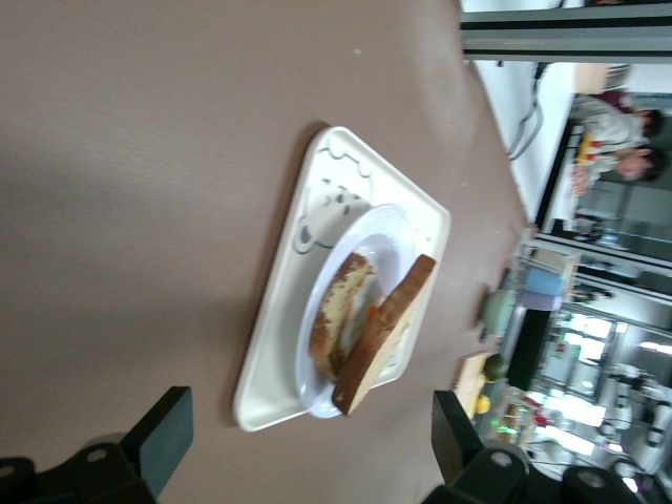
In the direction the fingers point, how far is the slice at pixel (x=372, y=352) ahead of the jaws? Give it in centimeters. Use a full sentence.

The along-axis distance from the fingertips to the slice at pixel (x=372, y=352) works out to 14.3 centimeters.

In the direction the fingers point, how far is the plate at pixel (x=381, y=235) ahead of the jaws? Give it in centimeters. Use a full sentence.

The along-axis distance from the fingertips to the plate at pixel (x=381, y=235) works out to 25.9 centimeters.

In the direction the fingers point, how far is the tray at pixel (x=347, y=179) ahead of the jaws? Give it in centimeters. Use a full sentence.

The along-axis distance from the fingertips to the tray at pixel (x=347, y=179) works out to 22.6 centimeters.

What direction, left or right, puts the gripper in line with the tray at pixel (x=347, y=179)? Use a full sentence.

To line up with the tray at pixel (x=347, y=179), the gripper must shift right.

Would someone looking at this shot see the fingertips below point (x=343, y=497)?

No.

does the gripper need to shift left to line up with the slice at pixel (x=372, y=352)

No.

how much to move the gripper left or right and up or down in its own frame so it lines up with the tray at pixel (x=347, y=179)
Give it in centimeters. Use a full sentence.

To line the gripper up with the tray at pixel (x=347, y=179) in its own frame, it should move 1.7 centimeters right and 11.5 centimeters up.

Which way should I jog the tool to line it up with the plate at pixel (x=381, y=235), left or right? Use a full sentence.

With the gripper as reference, the plate at pixel (x=381, y=235) sits to the right.

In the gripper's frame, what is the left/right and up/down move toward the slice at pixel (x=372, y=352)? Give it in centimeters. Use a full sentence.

In gripper coordinates, pointing the fingers straight at the slice at pixel (x=372, y=352) calls for a shift of 3.5 centimeters right and 2.3 centimeters down.

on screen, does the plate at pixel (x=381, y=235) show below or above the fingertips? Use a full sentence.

The plate at pixel (x=381, y=235) appears above the fingertips in the 2D image.

